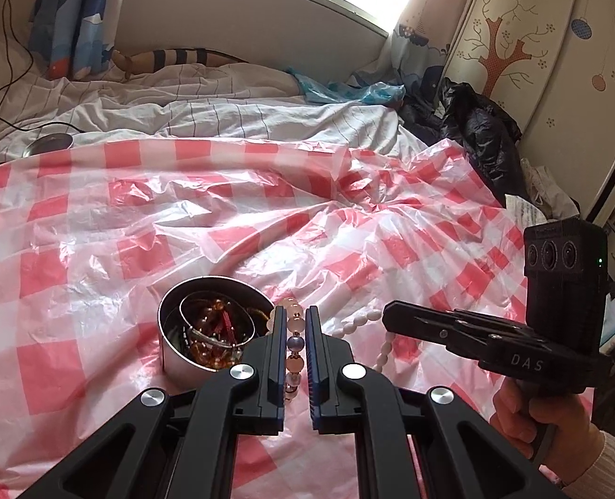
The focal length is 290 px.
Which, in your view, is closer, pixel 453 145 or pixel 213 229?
pixel 213 229

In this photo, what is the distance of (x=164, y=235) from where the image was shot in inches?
11.31

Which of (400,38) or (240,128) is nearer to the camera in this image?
(240,128)

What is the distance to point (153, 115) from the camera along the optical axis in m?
0.503

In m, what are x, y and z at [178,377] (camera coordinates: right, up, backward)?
(-0.095, -0.097, -0.186)

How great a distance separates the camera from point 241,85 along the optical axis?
74.0 cm

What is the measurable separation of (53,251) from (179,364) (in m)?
0.185

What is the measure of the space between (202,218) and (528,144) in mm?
1635

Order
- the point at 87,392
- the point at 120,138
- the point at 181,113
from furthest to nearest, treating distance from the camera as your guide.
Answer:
the point at 181,113 → the point at 120,138 → the point at 87,392

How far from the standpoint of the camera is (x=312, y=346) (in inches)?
3.85

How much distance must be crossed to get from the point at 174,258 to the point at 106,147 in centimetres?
23.9

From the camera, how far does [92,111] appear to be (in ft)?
1.383

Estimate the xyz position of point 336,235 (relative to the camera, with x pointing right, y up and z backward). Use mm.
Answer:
(43, 20, -429)

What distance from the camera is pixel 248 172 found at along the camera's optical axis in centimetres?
44.0

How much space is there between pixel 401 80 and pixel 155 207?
4.050 ft

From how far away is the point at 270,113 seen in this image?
0.640m

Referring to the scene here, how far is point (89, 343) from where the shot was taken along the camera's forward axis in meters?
0.169

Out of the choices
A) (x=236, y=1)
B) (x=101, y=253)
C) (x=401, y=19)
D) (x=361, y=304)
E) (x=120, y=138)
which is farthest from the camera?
(x=401, y=19)

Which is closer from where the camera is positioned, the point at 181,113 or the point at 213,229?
the point at 213,229

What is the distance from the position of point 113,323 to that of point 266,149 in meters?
0.366

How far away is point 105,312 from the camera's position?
0.196 meters

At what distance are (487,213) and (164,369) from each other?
76.6 cm

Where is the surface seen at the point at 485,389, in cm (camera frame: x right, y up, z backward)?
(22.3, -17.3, -27.9)
